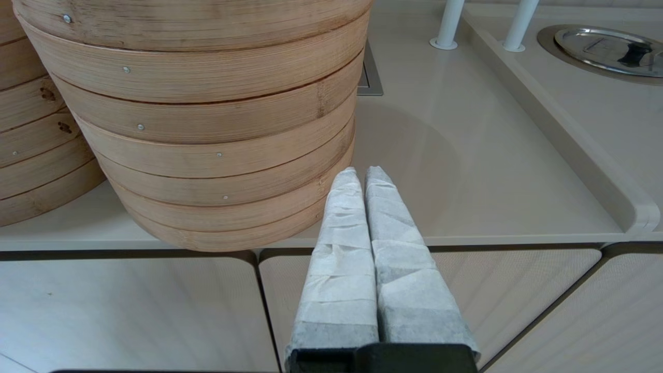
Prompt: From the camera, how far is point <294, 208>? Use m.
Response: I'd estimate 0.311 metres.

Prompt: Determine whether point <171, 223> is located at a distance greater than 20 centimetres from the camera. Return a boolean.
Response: True

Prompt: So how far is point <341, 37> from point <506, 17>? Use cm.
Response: Roughly 75.6 centimetres.

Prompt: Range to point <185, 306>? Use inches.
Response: Somewhere near 16.4 inches.

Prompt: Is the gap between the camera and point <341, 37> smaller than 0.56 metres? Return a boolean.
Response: True

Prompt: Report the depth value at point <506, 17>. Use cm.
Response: 78.9 centimetres or so.

